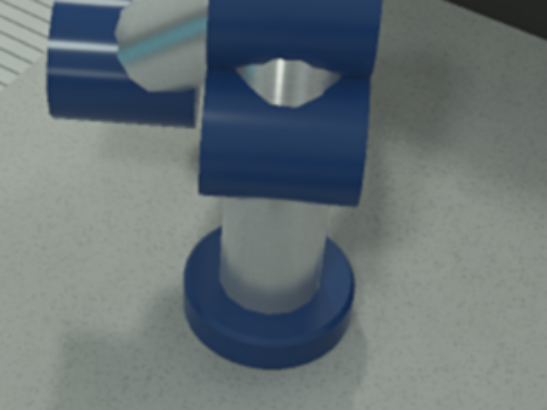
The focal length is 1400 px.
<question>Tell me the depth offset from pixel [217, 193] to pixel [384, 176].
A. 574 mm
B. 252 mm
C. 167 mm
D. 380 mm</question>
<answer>B</answer>
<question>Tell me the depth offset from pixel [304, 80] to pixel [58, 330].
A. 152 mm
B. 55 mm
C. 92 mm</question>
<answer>A</answer>
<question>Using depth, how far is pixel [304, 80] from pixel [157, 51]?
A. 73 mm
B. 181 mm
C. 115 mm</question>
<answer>C</answer>
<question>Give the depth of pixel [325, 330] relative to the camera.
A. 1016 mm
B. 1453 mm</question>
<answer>A</answer>
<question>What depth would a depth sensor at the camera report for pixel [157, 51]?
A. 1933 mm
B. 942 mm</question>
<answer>B</answer>
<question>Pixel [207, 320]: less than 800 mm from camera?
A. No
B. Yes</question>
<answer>A</answer>
